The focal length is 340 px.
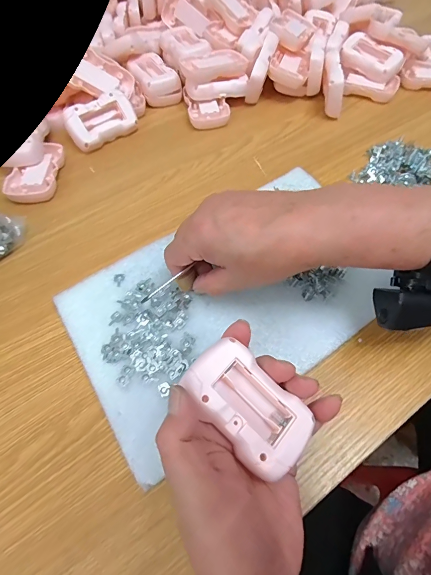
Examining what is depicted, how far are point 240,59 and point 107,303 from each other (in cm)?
39.2

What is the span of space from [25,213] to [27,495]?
0.28 metres

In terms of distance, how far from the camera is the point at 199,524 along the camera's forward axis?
0.17 m

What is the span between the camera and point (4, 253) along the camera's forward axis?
0.35 meters

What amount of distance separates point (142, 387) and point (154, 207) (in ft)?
0.68

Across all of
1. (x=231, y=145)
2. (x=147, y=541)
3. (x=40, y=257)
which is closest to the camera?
(x=147, y=541)

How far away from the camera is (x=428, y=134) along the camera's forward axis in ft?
1.53

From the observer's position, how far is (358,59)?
494 millimetres

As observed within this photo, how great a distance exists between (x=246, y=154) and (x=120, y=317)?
268mm

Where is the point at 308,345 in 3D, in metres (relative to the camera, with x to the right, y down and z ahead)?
(0.079, 0.049, 0.288)

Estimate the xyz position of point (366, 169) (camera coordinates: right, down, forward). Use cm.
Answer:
(18.3, -14.3, 41.2)

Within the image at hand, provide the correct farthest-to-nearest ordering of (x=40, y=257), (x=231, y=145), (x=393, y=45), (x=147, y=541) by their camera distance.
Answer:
1. (x=393, y=45)
2. (x=231, y=145)
3. (x=40, y=257)
4. (x=147, y=541)

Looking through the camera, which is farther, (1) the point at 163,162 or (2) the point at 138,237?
(1) the point at 163,162

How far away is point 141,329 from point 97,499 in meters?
0.13

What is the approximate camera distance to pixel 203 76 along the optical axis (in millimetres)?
453

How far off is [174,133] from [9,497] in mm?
431

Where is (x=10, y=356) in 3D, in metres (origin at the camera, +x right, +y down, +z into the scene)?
(-0.180, 0.060, 0.297)

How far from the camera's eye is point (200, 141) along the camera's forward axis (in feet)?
1.47

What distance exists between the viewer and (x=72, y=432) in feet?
0.86

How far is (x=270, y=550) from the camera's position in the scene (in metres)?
0.18

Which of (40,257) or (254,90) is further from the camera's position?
(254,90)

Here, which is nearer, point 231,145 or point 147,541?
point 147,541

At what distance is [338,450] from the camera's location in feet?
0.83
